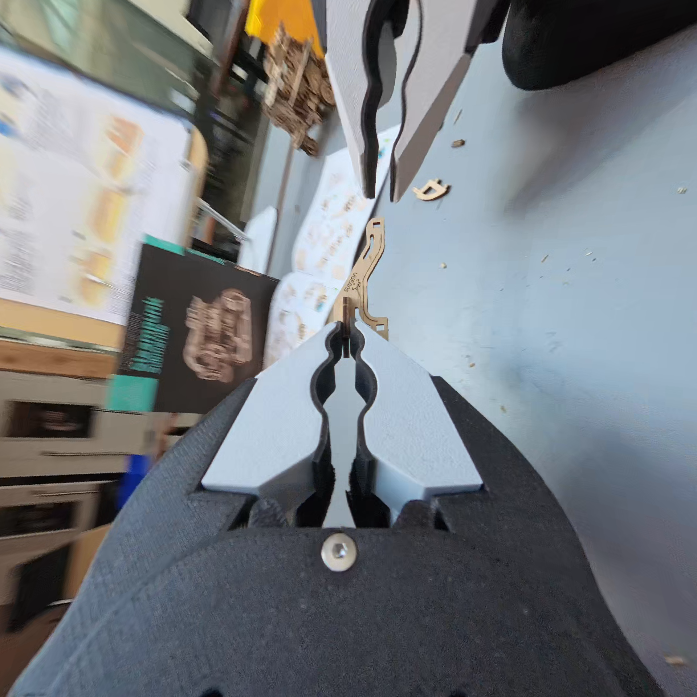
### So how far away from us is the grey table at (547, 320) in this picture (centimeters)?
14.3 cm

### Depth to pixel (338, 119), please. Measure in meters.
0.373 m

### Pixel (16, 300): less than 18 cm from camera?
no

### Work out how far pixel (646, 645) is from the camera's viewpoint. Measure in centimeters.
10.0 cm

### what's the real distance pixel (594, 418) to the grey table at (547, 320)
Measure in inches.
1.9 in

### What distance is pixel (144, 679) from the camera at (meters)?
0.038 m

